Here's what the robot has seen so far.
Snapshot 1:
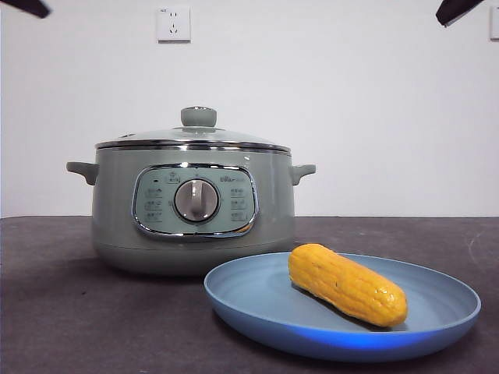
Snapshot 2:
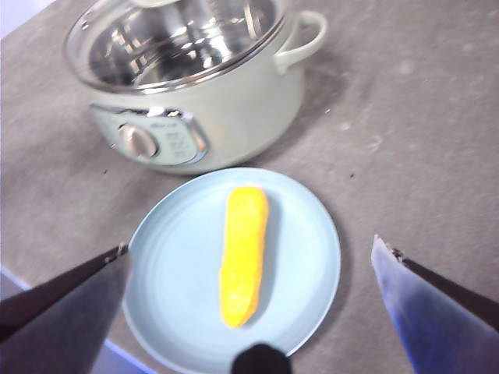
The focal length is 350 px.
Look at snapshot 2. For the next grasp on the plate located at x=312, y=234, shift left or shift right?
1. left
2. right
2
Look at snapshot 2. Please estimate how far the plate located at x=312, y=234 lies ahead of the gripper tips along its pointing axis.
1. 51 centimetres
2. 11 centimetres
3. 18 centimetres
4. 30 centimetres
3
